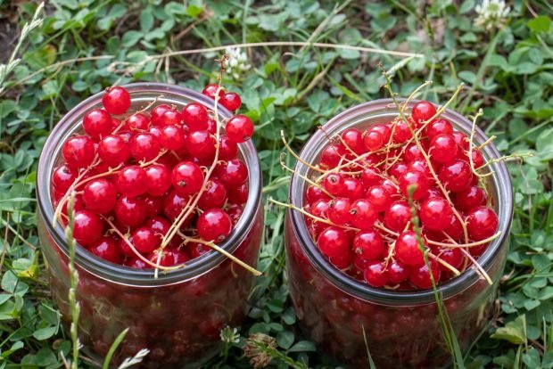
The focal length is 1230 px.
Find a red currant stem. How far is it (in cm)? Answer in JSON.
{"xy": [428, 158], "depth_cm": 40.0}
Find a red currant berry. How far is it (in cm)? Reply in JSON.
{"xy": [214, 225], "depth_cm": 39.6}
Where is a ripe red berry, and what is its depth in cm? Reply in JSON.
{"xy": [86, 227], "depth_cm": 39.3}
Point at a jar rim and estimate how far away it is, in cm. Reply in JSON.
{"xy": [126, 271], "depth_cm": 39.4}
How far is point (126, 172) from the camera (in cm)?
39.2
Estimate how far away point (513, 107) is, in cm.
54.2
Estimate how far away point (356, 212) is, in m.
0.388
